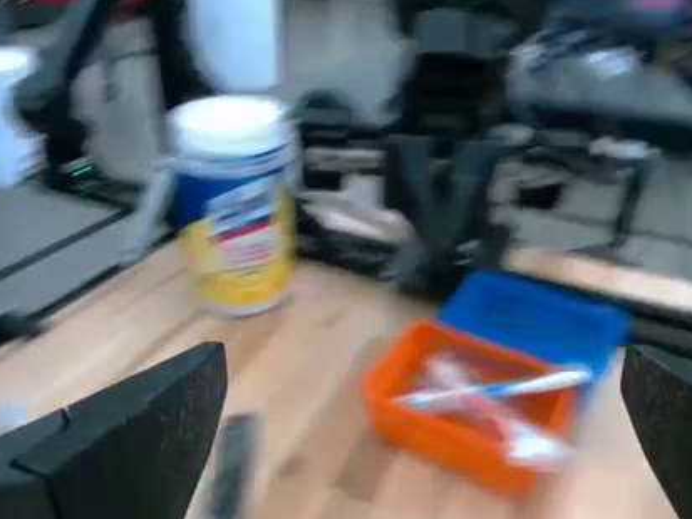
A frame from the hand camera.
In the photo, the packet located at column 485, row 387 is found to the right of the gripper.
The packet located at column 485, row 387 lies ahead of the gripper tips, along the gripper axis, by 28.6 cm.
